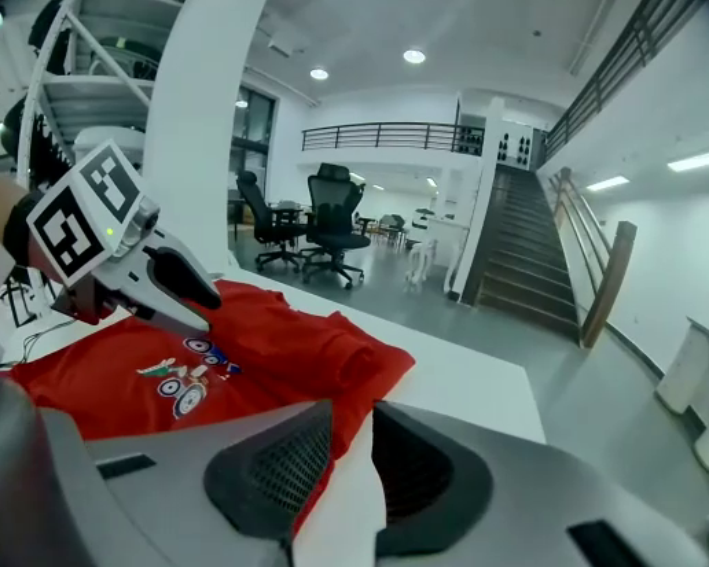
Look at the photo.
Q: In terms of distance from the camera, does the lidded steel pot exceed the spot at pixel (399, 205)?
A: No lidded steel pot visible
Q: From this vantage point, how far off is the spot at pixel (417, 202) in feet?
A: 20.2
Q: How far is the staircase from me, looking through this camera in feet?
A: 7.3
Q: How far do you reckon the spot at pixel (349, 153) is from the spot at pixel (477, 273) in feet?
A: 18.6
